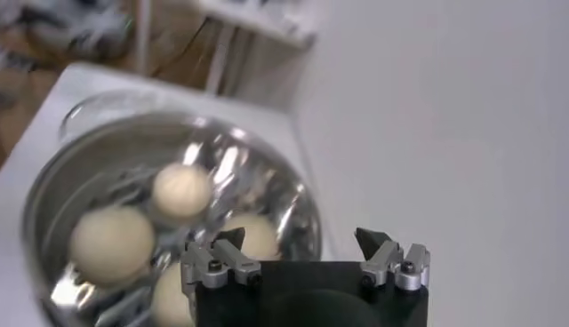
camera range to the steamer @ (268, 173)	42.2 cm.
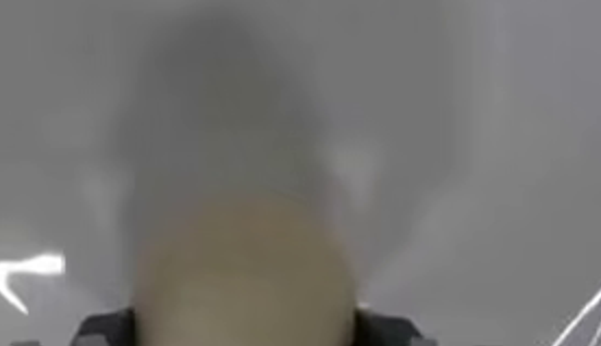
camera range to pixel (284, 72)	24.2 cm.
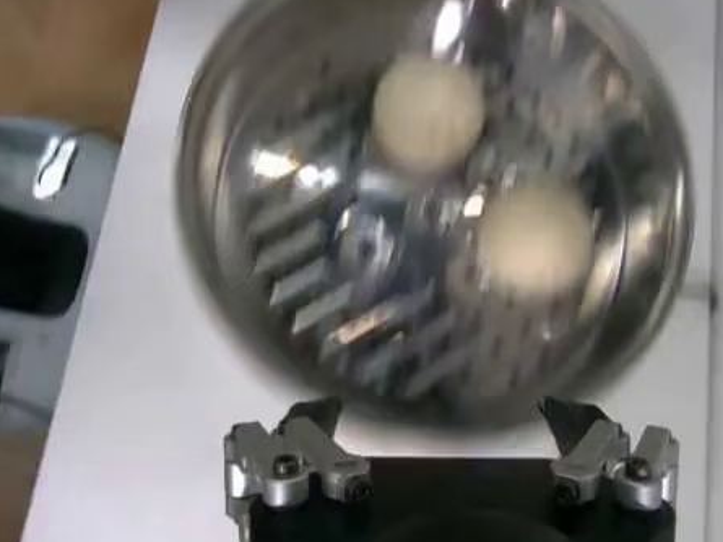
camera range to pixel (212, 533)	45.8 cm.
